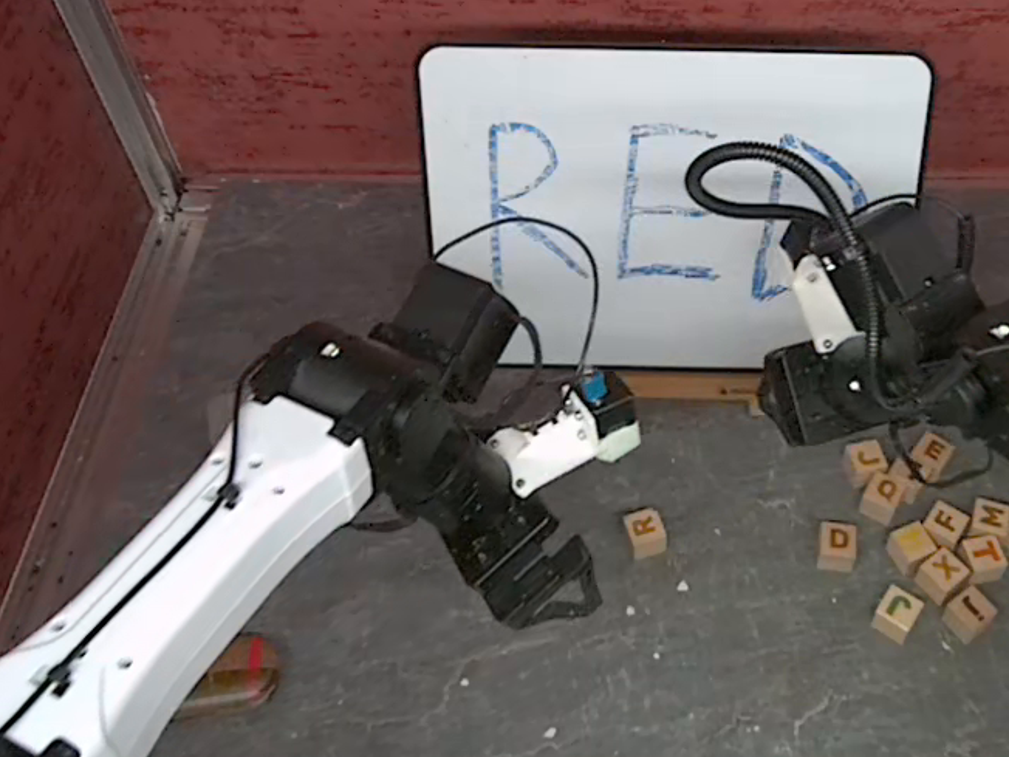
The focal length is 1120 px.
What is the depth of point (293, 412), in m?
0.534
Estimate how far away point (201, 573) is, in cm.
46.9
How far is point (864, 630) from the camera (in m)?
0.915
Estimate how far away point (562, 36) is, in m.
1.107
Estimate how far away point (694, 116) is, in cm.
90.6
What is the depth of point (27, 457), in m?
1.017
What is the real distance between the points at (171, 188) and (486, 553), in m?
0.771
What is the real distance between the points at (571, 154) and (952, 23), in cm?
42.8
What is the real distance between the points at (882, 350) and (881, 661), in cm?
37.9
